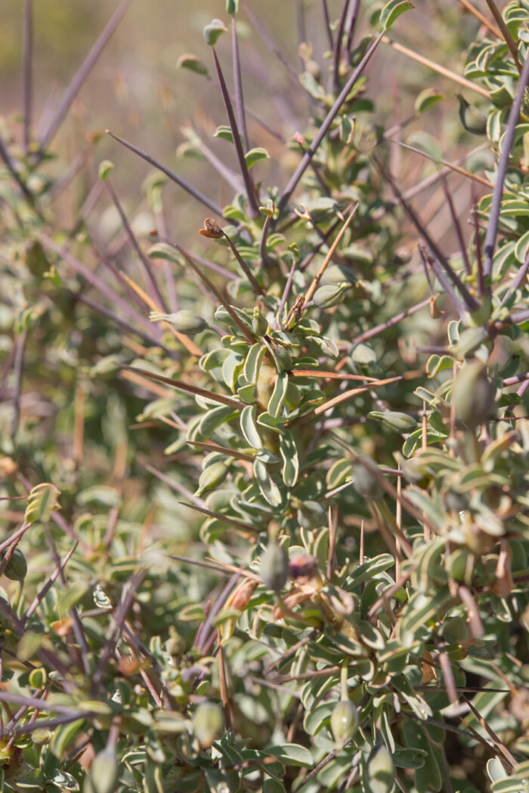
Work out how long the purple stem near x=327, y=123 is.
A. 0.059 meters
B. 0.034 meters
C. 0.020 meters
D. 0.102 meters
B.
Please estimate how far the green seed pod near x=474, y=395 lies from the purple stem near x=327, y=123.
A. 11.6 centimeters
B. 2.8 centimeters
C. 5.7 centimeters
C.
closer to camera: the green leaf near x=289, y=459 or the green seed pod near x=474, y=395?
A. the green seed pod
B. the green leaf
A.
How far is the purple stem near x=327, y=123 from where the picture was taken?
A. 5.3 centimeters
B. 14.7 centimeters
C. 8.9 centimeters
B.
